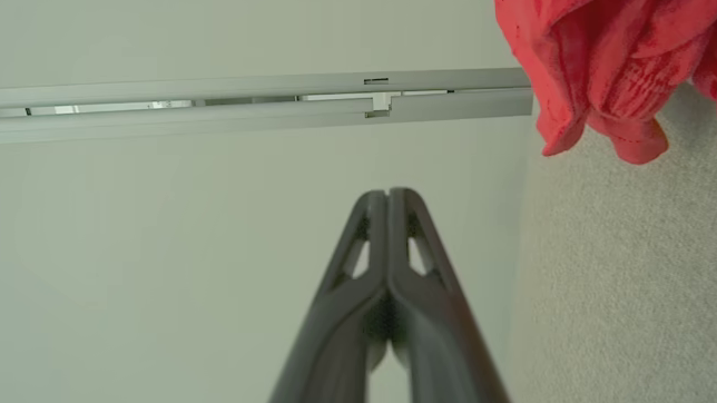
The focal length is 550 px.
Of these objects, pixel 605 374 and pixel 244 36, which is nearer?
pixel 605 374

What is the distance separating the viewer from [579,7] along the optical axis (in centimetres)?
12.9

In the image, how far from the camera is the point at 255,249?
0.863 metres

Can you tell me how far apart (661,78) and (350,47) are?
1.985ft

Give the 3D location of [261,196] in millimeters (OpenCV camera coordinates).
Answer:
(-143, -8, 816)

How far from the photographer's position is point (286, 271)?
882 millimetres

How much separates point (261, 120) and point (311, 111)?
69 mm

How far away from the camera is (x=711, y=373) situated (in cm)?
19.7

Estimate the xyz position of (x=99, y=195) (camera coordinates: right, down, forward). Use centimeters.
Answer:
(-38.0, -0.9, 81.4)

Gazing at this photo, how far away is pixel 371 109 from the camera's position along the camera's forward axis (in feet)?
2.440

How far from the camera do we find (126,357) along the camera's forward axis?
0.971m

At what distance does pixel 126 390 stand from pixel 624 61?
3.474 feet

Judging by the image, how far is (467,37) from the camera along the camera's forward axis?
0.712 metres

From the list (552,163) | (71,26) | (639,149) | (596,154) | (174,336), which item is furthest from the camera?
(174,336)

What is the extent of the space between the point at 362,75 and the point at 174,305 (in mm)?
493

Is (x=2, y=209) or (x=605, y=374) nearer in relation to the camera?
(x=605, y=374)

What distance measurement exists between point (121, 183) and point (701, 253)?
77.0 centimetres

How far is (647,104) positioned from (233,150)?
0.682 metres

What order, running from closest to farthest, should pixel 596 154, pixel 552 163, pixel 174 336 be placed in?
pixel 596 154 < pixel 552 163 < pixel 174 336

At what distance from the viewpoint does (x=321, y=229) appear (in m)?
0.845

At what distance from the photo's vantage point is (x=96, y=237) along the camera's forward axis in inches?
33.46

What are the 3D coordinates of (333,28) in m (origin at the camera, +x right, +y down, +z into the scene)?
(-0.032, -0.226, 0.704)
